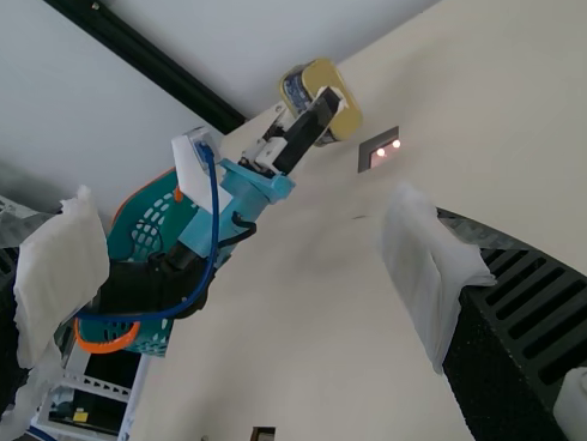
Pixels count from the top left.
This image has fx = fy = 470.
For pixel (551, 62) and pixel (308, 201), which is farther from the camera? Pixel (308, 201)
Please verify whether the lens is less than 60 centimetres from pixel (131, 233). Return a boolean. False
Along the camera's depth axis, how much farther is pixel (4, 155) than pixel (540, 30)? In cm, please. Approx. 69.6 centimetres
